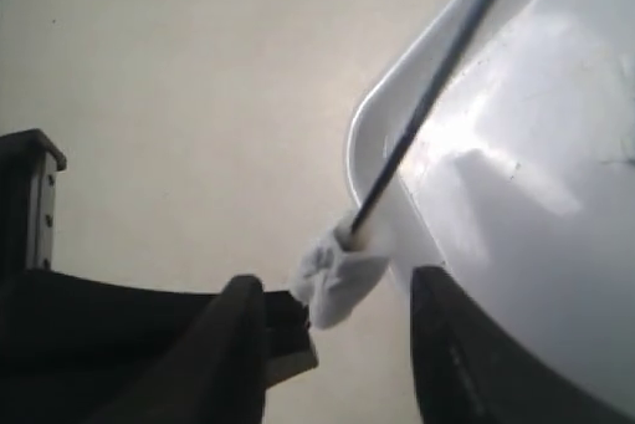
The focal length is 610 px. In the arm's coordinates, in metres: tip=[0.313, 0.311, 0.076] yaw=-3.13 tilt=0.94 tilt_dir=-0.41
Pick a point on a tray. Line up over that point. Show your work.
Tray: pixel (583, 254)
Spot straight below the gripper: (580, 269)
Error right in the picture ≈ 0.000 m
Error up in the picture ≈ 0.005 m
Picture right, in the arm's axes = (cos(yaw), sin(yaw)) = (cos(-3.13), sin(-3.13)) = (-1.000, -0.012)
Picture up, in the arm's axes = (-sin(yaw), cos(yaw)) = (0.012, -1.000)
Move = error right × picture right + error up × picture up = 0.000 × (-1.000, -0.012) + 0.005 × (0.012, -1.000) = (0.000, -0.005) m
Goal = tip + move = (0.313, 0.311) + (0.000, -0.005) = (0.313, 0.306) m
Length of the move = √(0.000² + (-0.005)²) = 0.005 m
Lined up already (within 0.02 m)? 0.005 < 0.02, so yes
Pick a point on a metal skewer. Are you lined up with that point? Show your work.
Metal skewer: pixel (443, 70)
Spot straight below the gripper: (580, 269)
Error right in the picture ≈ -0.053 m
Error up in the picture ≈ 0.063 m
Picture right, in the arm's axes = (cos(yaw), sin(yaw)) = (cos(-3.13), sin(-3.13)) = (-1.000, -0.012)
Picture up, in the arm's axes = (-sin(yaw), cos(yaw)) = (0.012, -1.000)
Move = error right × picture right + error up × picture up = -0.053 × (-1.000, -0.012) + 0.063 × (0.012, -1.000) = (0.054, -0.062) m
Goal = tip + move = (0.313, 0.311) + (0.054, -0.062) = (0.367, 0.249) m
Length of the move = √(0.054² + (-0.062)²) = 0.082 m
Lined up (within 0.02 m)? 0.082 ≥ 0.02, so no
